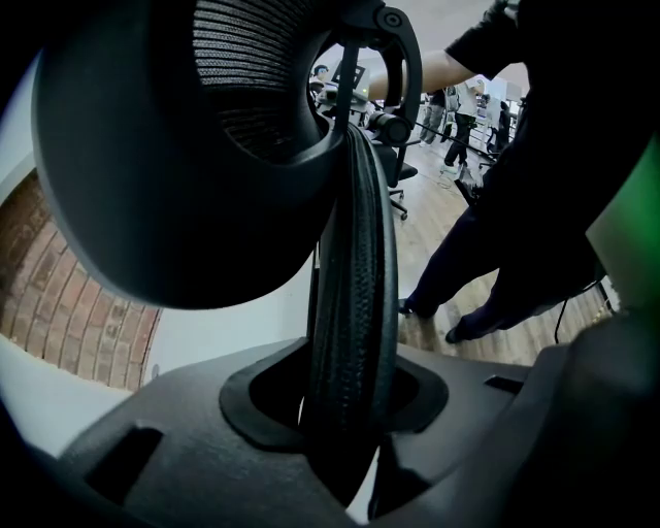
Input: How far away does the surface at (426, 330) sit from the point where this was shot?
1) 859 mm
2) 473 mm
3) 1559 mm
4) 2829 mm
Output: 1) 859 mm
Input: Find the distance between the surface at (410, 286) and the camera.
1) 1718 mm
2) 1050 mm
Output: 2) 1050 mm
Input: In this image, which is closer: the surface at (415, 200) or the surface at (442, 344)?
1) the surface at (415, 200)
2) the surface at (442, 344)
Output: 2) the surface at (442, 344)
